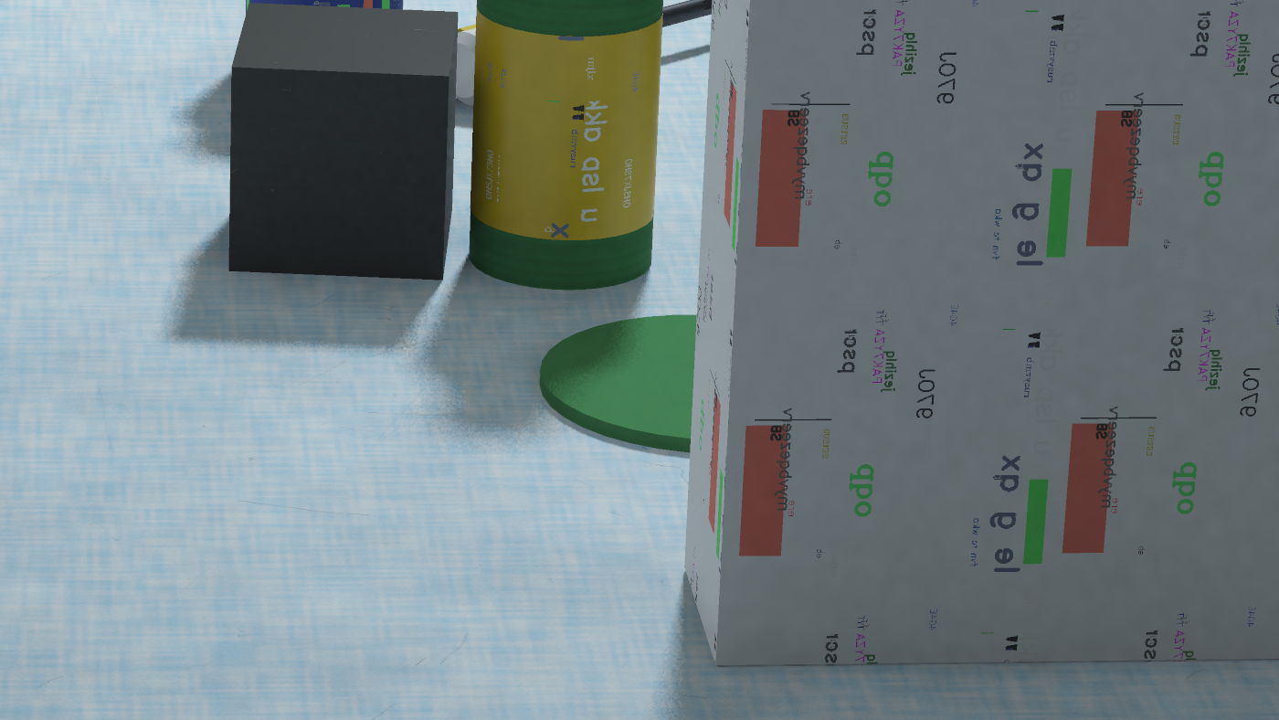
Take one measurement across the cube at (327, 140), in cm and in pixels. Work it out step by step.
Physical size ≈ 6.3 cm
Endpoints: (230, 136), (453, 146)
Size in pixels = sqrt((453 - 230)^2 + (146 - 136)^2) = 223 px
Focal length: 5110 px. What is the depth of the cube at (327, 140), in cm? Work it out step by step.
Depth = focal length * physical size / size in pixels = 5110 * 6.3 / 223 = 144.4 cm
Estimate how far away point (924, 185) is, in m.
1.173
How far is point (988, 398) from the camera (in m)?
1.195
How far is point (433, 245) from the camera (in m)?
1.447
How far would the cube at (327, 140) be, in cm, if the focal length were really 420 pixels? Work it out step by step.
Depth = focal length * physical size / size in pixels = 420 * 6.3 / 223 = 11.9 cm
